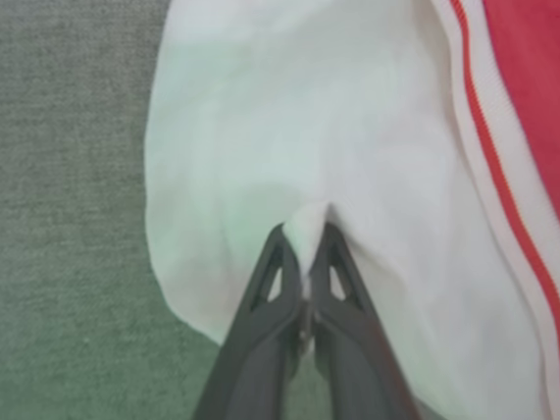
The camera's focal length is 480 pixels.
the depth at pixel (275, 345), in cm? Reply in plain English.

Pixel (275, 345) appears at a camera distance of 7.1 cm.

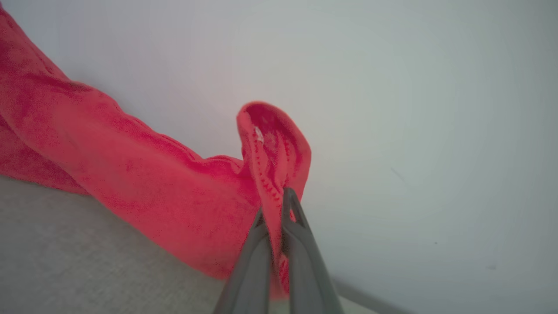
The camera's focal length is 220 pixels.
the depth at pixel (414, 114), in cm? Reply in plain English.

Pixel (414, 114) appears at a camera distance of 16.5 cm.

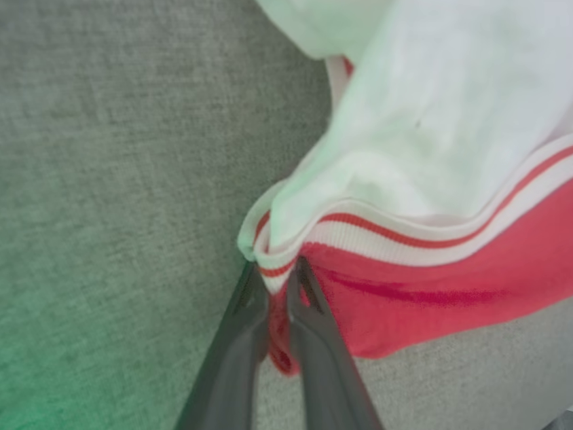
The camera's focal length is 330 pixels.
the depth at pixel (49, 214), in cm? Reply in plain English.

Pixel (49, 214) appears at a camera distance of 6.1 cm.

